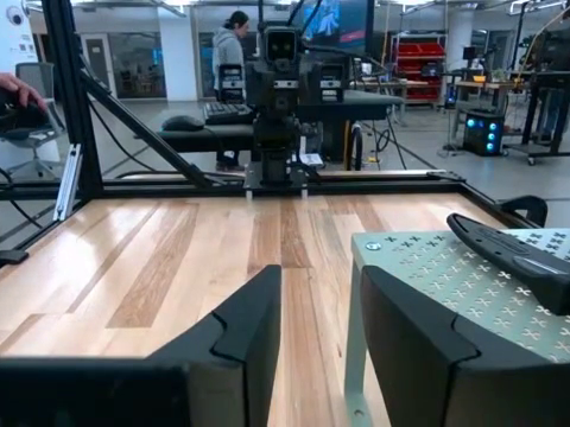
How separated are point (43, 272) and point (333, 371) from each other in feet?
1.264

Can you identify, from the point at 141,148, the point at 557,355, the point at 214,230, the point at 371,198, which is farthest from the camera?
the point at 141,148

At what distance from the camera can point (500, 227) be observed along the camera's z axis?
61.0 centimetres

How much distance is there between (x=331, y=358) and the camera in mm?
337

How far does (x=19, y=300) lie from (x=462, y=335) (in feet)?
1.603

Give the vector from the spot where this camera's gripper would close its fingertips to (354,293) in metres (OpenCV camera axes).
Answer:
(0.036, 0.035, 0.154)

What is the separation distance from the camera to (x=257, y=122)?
0.703 m

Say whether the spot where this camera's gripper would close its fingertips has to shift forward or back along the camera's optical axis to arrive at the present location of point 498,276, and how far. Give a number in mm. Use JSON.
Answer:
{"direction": "forward", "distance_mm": 89}

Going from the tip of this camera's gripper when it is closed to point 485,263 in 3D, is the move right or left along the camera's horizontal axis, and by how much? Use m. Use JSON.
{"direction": "right", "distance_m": 0.099}

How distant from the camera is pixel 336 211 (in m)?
0.678

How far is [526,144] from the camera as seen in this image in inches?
167.74

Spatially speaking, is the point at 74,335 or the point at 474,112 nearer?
the point at 74,335

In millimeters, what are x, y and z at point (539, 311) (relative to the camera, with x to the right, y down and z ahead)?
(113, 44, 170)

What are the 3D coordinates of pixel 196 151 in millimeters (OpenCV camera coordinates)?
(-250, -176, 1094)

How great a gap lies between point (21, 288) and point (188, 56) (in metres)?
4.540

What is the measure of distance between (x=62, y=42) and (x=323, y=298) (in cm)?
60.3

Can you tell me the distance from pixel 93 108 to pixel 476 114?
4353mm

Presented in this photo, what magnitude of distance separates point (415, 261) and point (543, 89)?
15.472 ft

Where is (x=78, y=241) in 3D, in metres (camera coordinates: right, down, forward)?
(-0.303, 0.041, 0.567)

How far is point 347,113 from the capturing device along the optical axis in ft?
3.541

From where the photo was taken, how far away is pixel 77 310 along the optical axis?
407mm

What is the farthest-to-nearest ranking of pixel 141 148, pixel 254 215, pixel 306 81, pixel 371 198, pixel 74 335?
1. pixel 141 148
2. pixel 371 198
3. pixel 254 215
4. pixel 306 81
5. pixel 74 335

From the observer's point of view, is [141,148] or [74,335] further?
[141,148]

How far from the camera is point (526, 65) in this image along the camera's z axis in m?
3.933

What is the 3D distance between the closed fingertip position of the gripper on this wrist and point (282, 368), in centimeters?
24.5

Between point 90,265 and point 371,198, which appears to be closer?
point 90,265

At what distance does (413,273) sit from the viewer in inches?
8.12
